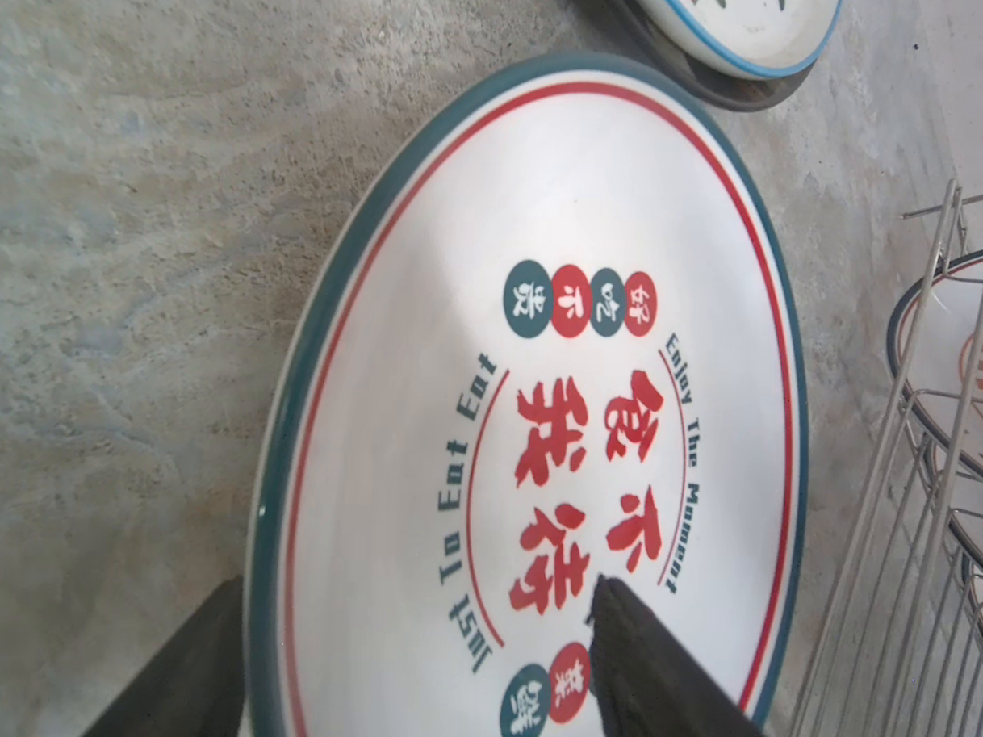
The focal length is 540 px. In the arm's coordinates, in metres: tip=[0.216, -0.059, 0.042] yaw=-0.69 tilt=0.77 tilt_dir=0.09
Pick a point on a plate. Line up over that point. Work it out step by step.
Plate: at (547, 331)
Spot straight below the gripper: (376, 580)
Gap right in the image: about 0.053 m
Gap up in the image: about 0.045 m
Image right, in the arm's axes = (cos(yaw), sin(yaw)) = (cos(-0.69), sin(-0.69)) = (0.771, -0.637)
Image up, in the arm's axes = (-sin(yaw), cos(yaw)) = (0.637, 0.771)
Move = gap right * image right + gap up * image up = 0.053 * (0.771, -0.637) + 0.045 * (0.637, 0.771) = (0.070, 0.001) m
Goal = tip + move = (0.216, -0.059) + (0.070, 0.001) = (0.286, -0.058) m
Distance to move = sqrt(0.070^2 + 0.001^2) = 0.070 m
Lined up already (within 0.02 m)? 0.070 >= 0.02, so no
